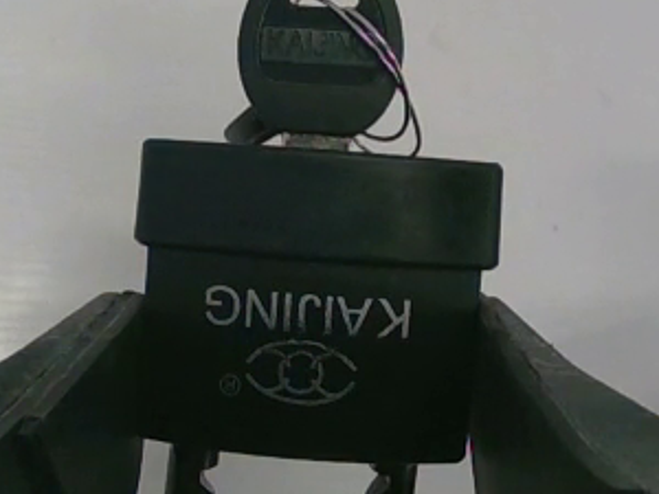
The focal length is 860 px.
> The spot at pixel (284, 260) is it farther from camera than the spot at pixel (106, 110)? Write 1 for yes and 0 for no.
0
> How far is the spot at pixel (291, 402) from where the picture was taken in centimeters?
13.2 cm
> Which object lies further away from the lens, the spot at pixel (337, 284) or the spot at pixel (613, 488)?
the spot at pixel (337, 284)
